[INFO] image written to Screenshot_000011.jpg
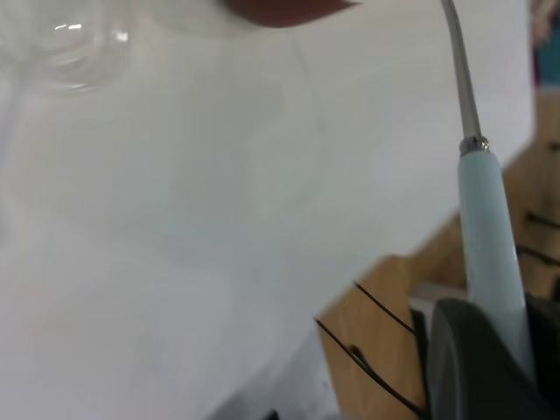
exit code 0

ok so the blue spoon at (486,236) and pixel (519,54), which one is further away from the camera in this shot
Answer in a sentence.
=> Pixel (519,54) is farther.
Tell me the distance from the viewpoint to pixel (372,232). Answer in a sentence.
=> I'd estimate 0.510 meters.
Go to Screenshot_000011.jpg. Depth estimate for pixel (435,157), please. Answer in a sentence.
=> The camera is 0.587 meters from pixel (435,157).
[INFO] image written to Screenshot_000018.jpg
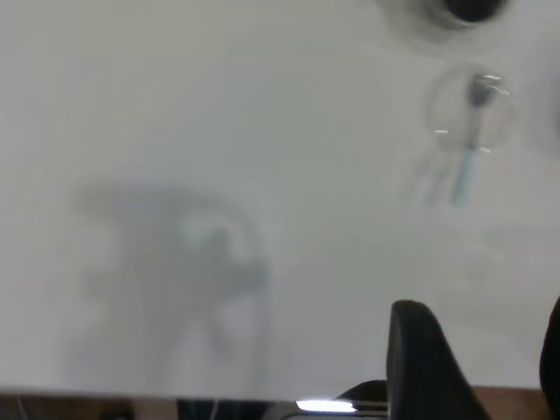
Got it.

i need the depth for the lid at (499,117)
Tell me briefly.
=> Approximately 0.553 meters.
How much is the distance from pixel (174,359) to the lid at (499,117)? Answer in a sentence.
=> The distance is about 0.403 meters.
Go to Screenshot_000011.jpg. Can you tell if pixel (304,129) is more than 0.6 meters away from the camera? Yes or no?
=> no
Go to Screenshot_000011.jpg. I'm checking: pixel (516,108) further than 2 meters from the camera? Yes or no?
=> no
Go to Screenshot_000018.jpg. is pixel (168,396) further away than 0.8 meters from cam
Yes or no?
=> no
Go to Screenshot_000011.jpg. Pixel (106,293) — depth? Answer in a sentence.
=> It's 0.314 meters away.
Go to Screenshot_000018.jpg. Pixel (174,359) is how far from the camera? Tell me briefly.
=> Depth: 0.507 meters.
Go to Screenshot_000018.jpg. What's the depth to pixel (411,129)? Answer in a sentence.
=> I'd say 0.540 meters.
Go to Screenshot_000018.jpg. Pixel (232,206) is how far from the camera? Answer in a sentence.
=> It's roughly 0.514 meters from the lens.
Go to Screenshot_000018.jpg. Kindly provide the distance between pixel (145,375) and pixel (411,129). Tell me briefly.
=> Around 0.351 meters.
